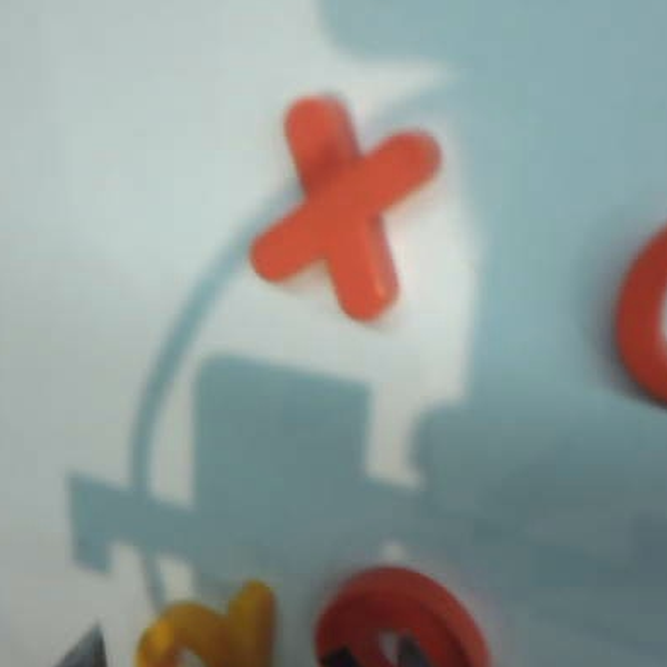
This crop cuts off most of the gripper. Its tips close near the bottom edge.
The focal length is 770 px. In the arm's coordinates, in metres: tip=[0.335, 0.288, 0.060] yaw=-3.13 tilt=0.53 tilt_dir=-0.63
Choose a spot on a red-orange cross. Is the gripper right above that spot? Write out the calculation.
Red-orange cross: pixel (335, 226)
Going straight down, the gripper lands at: (329, 567)
Gap right in the picture ≈ 0.003 m
Gap up in the picture ≈ 0.052 m
Picture right, in the arm's axes = (cos(yaw), sin(yaw)) = (cos(-3.13), sin(-3.13)) = (-1.000, -0.012)
Picture up, in the arm's axes = (-sin(yaw), cos(yaw)) = (0.012, -1.000)
Move = gap right * picture right + gap up * picture up = 0.003 * (-1.000, -0.012) + 0.052 * (0.012, -1.000) = (-0.002, -0.052) m
New position = tip + move = (0.335, 0.288) + (-0.002, -0.052) = (0.333, 0.236) m
Length of the move = sqrt((-0.002)^2 + (-0.052)^2) = 0.052 m
Lined up (within 0.02 m)? 0.052 >= 0.02, so no
